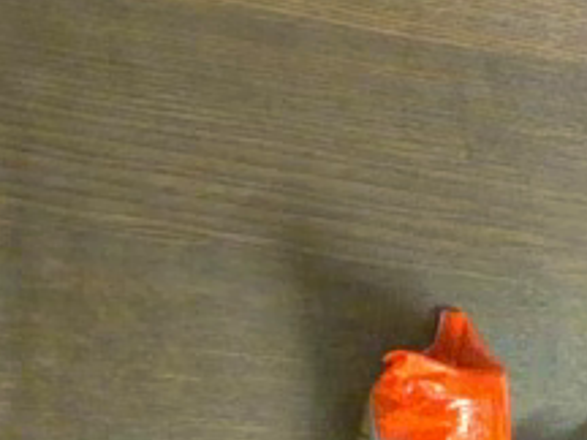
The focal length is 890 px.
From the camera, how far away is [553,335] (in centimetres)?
40.8

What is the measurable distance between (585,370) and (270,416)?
0.15 meters

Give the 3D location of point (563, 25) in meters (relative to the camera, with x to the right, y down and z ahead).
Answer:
(0.131, -0.094, 0.412)

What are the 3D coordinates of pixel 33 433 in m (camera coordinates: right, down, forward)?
(-0.104, 0.085, 0.379)

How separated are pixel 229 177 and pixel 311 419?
0.363ft

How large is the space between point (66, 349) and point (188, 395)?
5.4 centimetres

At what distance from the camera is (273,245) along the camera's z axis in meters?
0.39

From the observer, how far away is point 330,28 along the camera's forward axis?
0.40 m

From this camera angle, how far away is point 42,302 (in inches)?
14.95

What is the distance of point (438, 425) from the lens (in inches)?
13.36

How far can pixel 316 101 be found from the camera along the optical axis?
39.5 centimetres

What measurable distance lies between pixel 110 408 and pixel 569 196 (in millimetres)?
226

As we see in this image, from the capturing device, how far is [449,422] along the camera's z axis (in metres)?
0.34

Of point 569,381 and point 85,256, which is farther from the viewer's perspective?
point 569,381

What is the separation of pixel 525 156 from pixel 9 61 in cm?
23.4

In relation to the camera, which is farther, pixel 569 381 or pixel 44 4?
pixel 569 381

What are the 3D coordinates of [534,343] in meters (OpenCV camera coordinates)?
(0.112, 0.057, 0.407)

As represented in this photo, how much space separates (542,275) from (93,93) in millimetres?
218

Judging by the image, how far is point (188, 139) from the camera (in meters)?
0.39

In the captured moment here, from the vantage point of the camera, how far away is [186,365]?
1.270 ft
